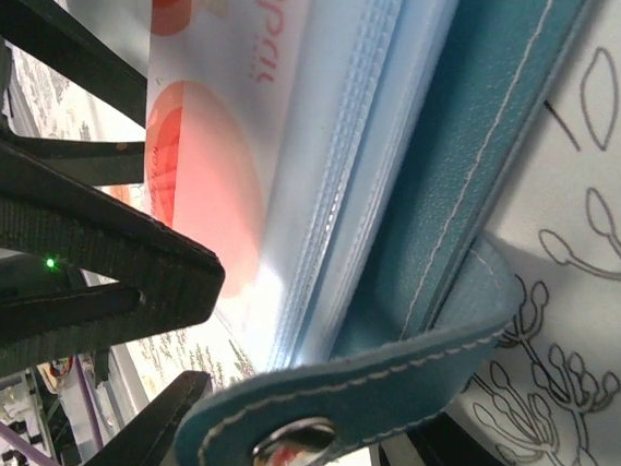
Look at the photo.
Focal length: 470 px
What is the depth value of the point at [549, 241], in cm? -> 6.6 cm
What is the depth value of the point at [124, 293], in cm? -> 8.8 cm
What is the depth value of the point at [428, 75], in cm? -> 6.4 cm
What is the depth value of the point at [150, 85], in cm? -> 11.9 cm
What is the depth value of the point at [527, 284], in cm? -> 7.0 cm
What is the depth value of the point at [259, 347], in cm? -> 10.8 cm
